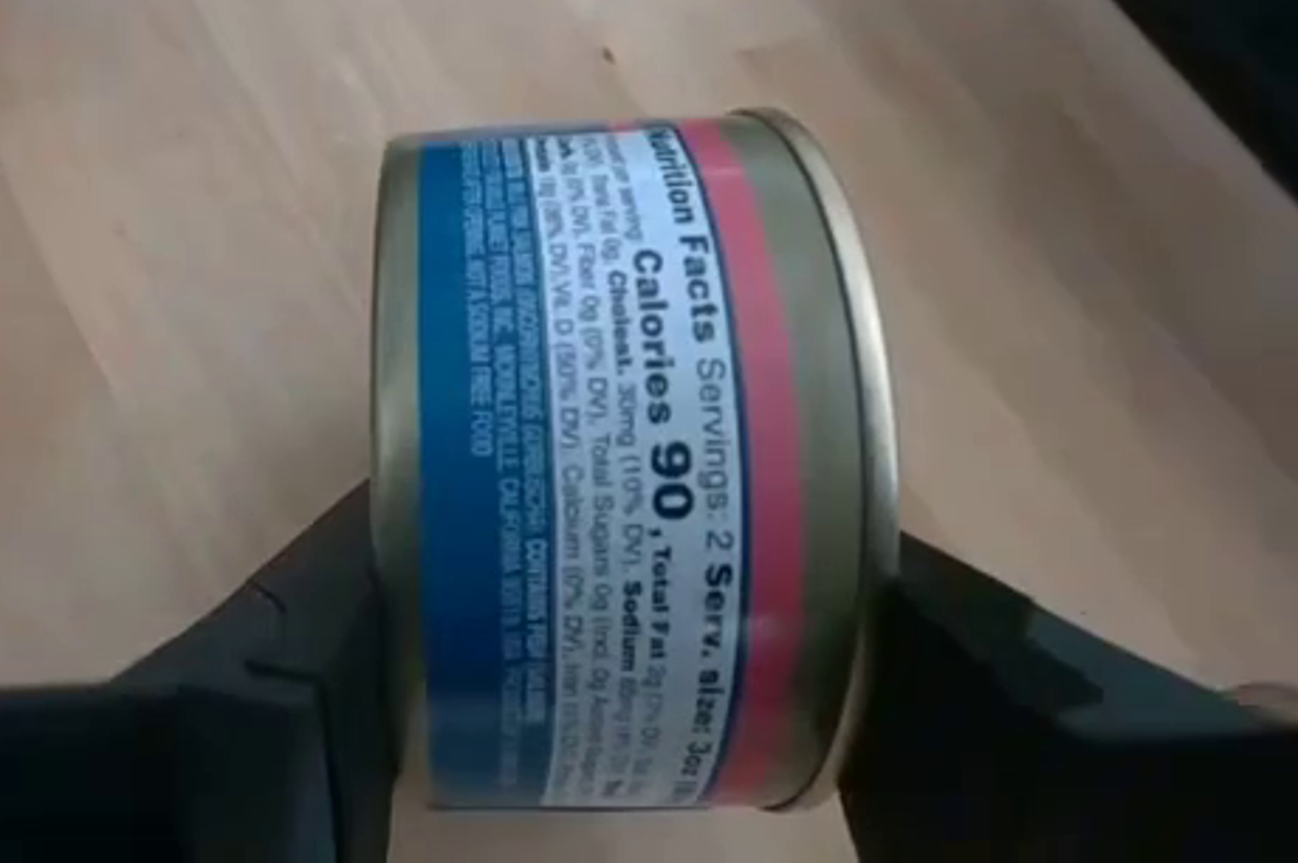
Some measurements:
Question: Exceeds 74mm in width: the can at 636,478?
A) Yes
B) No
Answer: B)

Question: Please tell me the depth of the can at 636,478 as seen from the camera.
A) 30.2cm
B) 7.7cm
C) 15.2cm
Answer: B)

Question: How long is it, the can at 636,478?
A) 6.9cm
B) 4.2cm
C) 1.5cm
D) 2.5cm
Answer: A)

